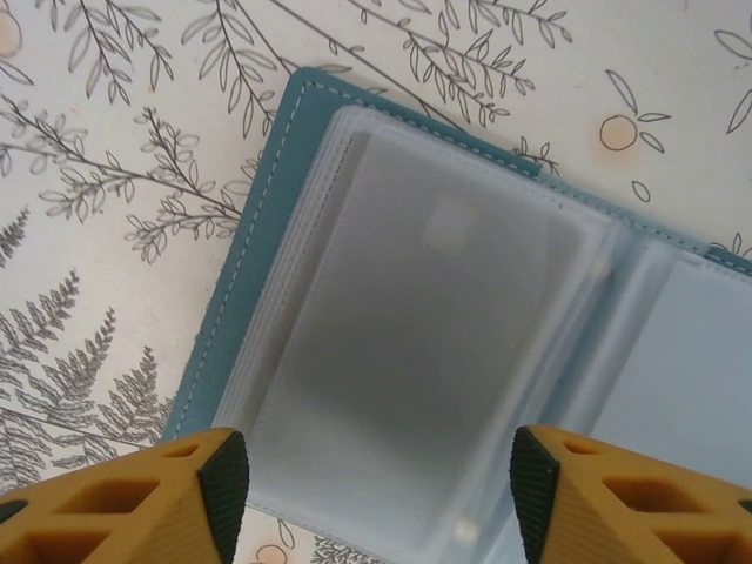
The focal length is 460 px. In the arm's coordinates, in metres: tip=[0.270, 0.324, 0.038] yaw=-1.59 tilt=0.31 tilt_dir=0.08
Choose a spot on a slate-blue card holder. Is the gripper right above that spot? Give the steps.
Slate-blue card holder: pixel (252, 270)
Spot straight below the gripper: (382, 413)
Gap right in the picture ≈ -0.030 m
Gap up in the picture ≈ 0.034 m
Picture right, in the arm's axes = (cos(yaw), sin(yaw)) = (cos(-1.59), sin(-1.59)) = (-0.019, -1.000)
Picture up, in the arm's axes = (-sin(yaw), cos(yaw)) = (1.000, -0.019)
Move = gap right * picture right + gap up * picture up = -0.030 * (-0.019, -1.000) + 0.034 * (1.000, -0.019) = (0.035, 0.029) m
Target = tip + move = (0.270, 0.324) + (0.035, 0.029) = (0.305, 0.353) m
Length of the move = sqrt(0.035^2 + 0.029^2) = 0.045 m
Lined up (within 0.02 m)? 0.045 >= 0.02, so no
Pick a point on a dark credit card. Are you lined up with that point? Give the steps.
Dark credit card: pixel (411, 353)
Spot straight below the gripper: (382, 413)
Gap right in the picture ≈ 0.007 m
Gap up in the picture ≈ 0.015 m
Picture right, in the arm's axes = (cos(yaw), sin(yaw)) = (cos(-1.59), sin(-1.59)) = (-0.019, -1.000)
Picture up, in the arm's axes = (-sin(yaw), cos(yaw)) = (1.000, -0.019)
Move = gap right * picture right + gap up * picture up = 0.007 * (-0.019, -1.000) + 0.015 * (1.000, -0.019) = (0.015, -0.007) m
Target = tip + move = (0.270, 0.324) + (0.015, -0.007) = (0.285, 0.317) m
Length of the move = sqrt(0.015^2 + (-0.007)^2) = 0.017 m
Lined up (within 0.02 m)? 0.017 < 0.02, so yes
